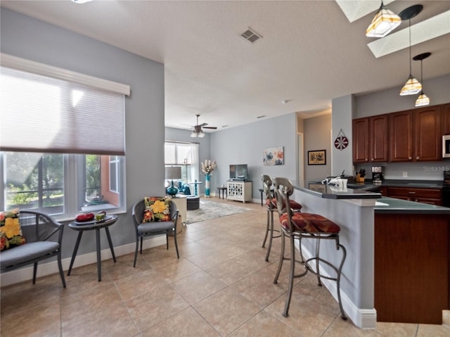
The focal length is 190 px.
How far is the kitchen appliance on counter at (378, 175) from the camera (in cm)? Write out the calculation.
Edges: (376, 166), (377, 183)
Physical span ≈ 39.1 cm
Span in the image = √((377 − 376)² + (183 − 166)²) = 17 px
Distance = focal length × physical span ÷ span in the image = 190 × 39.1 ÷ 17 = 437.0 cm
